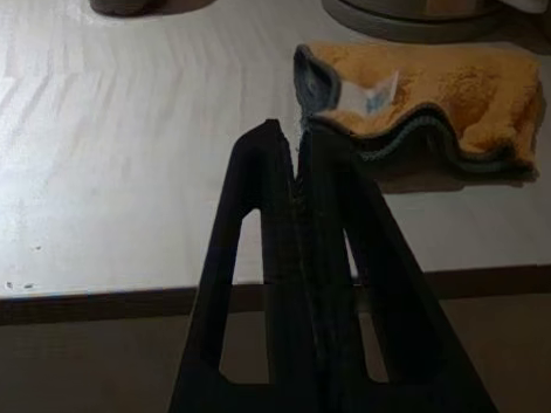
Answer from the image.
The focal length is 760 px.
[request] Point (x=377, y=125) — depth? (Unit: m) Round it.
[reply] 0.41 m
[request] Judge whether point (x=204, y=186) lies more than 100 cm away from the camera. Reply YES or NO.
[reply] NO
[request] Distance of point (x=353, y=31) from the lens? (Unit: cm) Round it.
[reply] 55 cm
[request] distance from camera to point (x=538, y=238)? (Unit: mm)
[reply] 389 mm
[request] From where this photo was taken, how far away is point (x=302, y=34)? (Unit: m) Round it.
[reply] 0.55 m
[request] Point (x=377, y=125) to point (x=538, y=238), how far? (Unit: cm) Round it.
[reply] 10 cm
